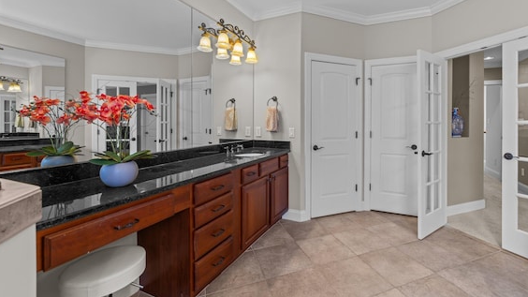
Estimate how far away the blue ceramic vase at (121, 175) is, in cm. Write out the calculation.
Opposite edges: (99, 177), (138, 171)
Real size ≈ 22.8 cm
Apparent size = √((138 - 99)² + (177 - 171)²) = 39 px
Focal length ≈ 250 px
Distance = focal length × real size / apparent size = 250 × 22.8 / 39 = 146.2 cm
